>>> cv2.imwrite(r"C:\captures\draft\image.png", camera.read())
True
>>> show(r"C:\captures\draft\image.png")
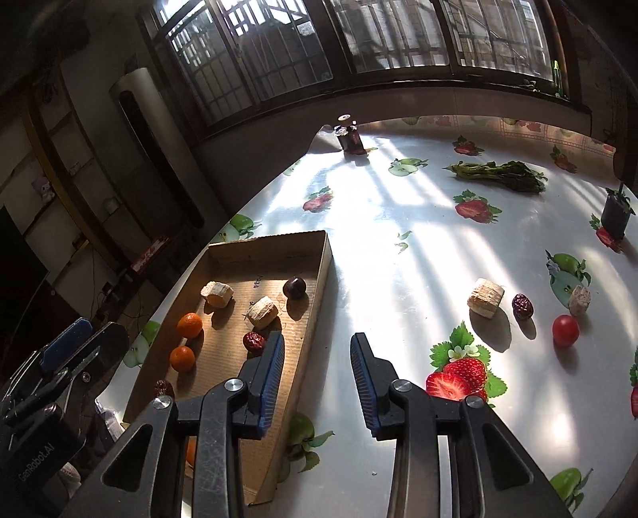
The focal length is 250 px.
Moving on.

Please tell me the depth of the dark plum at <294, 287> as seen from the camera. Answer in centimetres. 27.3 cm
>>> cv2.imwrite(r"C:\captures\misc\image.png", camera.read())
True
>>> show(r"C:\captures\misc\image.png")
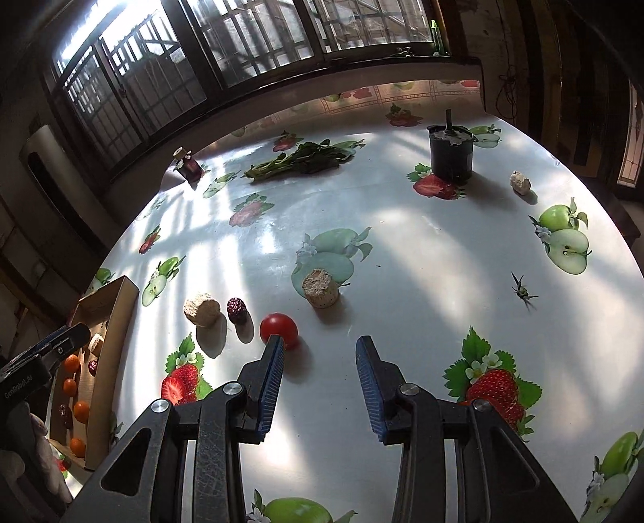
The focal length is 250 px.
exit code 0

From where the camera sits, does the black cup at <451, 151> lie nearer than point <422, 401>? no
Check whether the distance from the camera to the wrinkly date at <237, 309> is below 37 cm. yes
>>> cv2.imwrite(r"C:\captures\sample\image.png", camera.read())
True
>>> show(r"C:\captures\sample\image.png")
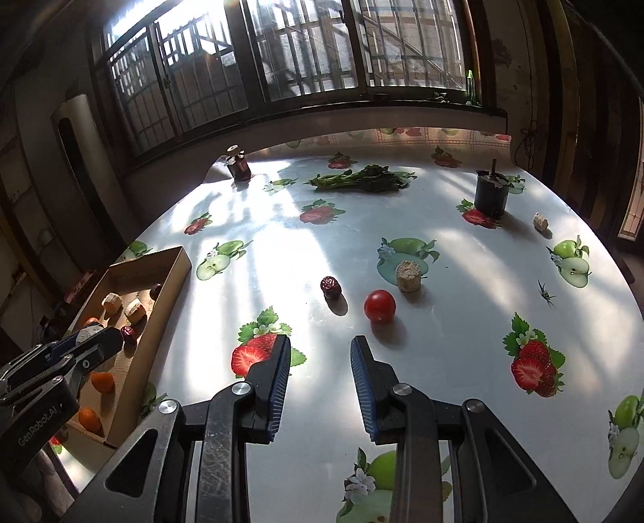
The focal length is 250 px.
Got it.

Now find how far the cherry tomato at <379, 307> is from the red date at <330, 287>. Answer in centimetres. 5.7 cm
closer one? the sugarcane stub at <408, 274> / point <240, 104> the sugarcane stub at <408, 274>
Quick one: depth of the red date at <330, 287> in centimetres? 25.1 cm
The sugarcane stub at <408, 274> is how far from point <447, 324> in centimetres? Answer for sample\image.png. 6.5 cm
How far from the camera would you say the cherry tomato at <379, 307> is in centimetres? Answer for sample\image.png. 21.6 cm
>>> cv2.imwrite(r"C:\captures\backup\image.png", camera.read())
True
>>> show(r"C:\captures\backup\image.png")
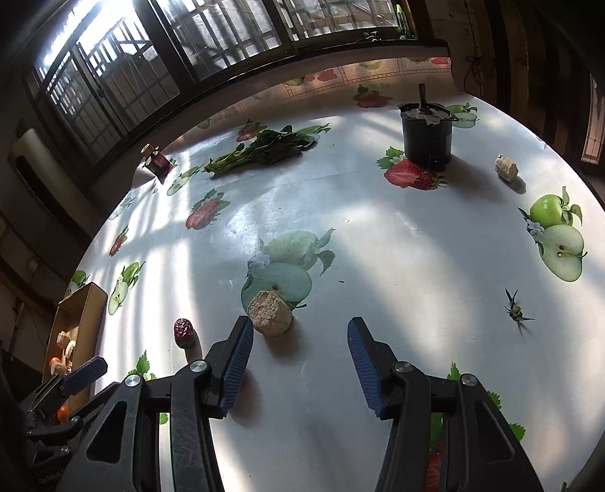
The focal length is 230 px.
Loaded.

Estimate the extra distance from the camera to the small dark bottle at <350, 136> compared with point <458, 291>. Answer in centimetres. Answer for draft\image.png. 31.8 cm
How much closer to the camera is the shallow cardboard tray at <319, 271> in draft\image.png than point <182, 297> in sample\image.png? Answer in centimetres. 5.4 cm
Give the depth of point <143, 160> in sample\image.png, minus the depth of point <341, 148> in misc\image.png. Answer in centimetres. 107.7 cm
